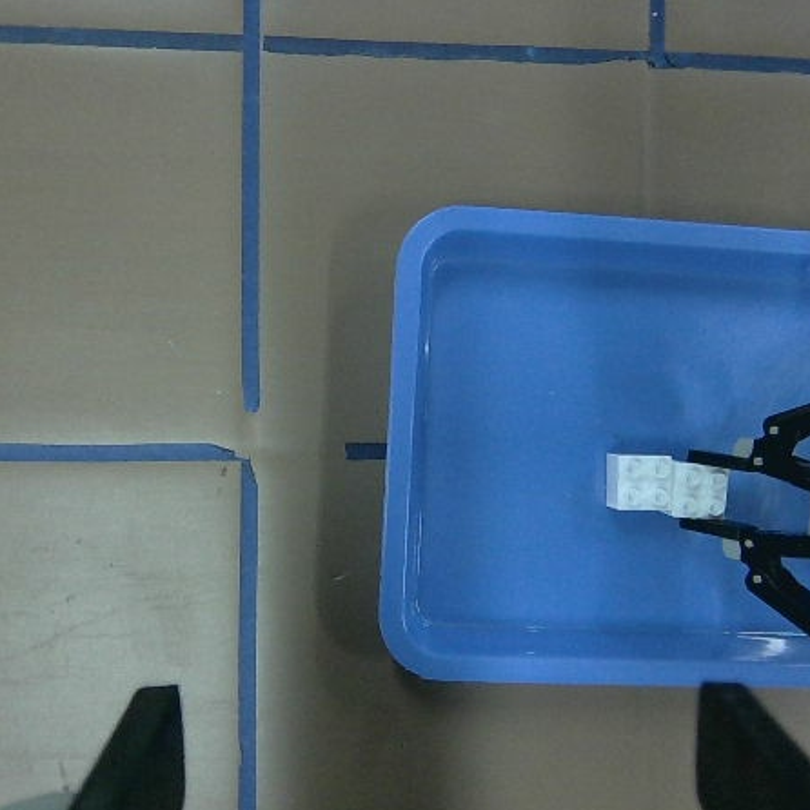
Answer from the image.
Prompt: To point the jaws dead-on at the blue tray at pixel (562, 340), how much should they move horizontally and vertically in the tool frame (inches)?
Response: 3.8 right, then 1.9 up

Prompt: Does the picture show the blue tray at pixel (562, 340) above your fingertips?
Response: yes

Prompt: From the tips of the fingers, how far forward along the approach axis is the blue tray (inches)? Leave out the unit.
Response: 14.0

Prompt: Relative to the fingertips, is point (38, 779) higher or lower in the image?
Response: lower

